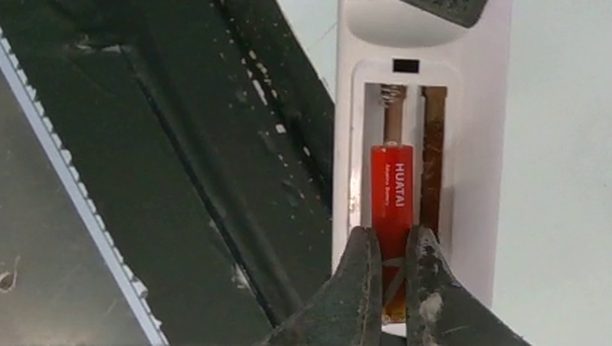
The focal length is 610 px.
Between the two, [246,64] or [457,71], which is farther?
[246,64]

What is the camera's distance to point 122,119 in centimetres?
37.0

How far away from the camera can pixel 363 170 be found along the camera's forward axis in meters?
0.15

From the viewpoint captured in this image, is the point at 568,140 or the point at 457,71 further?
the point at 568,140

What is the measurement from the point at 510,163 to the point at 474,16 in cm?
21.4

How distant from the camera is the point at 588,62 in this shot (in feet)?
1.04

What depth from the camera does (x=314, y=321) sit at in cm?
8.8

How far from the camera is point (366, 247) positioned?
123 millimetres

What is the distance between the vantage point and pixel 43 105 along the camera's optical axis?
14.96 inches

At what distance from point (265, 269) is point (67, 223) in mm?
120

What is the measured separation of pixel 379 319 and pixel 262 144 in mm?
272

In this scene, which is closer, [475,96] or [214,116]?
[475,96]

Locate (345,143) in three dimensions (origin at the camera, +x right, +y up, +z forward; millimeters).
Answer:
(10, 8, 155)

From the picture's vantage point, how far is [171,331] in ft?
1.19

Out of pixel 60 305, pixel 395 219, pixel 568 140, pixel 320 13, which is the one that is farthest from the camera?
pixel 60 305

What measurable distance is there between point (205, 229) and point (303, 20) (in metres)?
0.13

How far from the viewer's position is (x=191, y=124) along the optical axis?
1.190 ft

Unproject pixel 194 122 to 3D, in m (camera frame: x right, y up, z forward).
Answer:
(-0.062, 0.029, 0.362)

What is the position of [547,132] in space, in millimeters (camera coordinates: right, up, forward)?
(134, 23, 322)

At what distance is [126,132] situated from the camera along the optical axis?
1.212ft

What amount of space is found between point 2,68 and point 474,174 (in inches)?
13.02

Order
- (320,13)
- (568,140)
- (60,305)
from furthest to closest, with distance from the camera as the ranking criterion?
1. (60,305)
2. (320,13)
3. (568,140)

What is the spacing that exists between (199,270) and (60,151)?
0.11 meters
